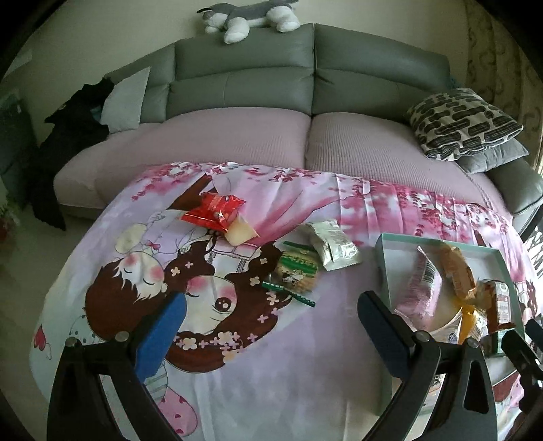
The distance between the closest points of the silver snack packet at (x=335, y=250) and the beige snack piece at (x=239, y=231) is 6.6 cm.
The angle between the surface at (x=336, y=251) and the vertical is 62°.
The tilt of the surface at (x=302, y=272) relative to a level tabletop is 4°.
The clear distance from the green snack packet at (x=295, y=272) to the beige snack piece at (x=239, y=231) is 3.7 cm.
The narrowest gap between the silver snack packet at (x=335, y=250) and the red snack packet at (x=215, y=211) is 9.7 cm.
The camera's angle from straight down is 45°.
